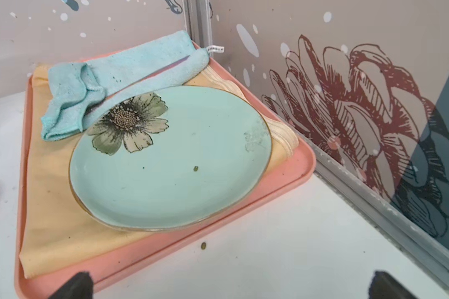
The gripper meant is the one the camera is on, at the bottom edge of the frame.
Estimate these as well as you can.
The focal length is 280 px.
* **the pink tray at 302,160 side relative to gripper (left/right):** Right.
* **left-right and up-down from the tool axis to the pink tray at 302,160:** Right by 7.4 centimetres / down by 7.2 centimetres.
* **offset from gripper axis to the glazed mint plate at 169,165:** Left by 6.2 centimetres / down by 7.1 centimetres.
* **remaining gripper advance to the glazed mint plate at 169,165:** 17.3 centimetres.
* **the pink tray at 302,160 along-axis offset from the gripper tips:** 18.3 centimetres.
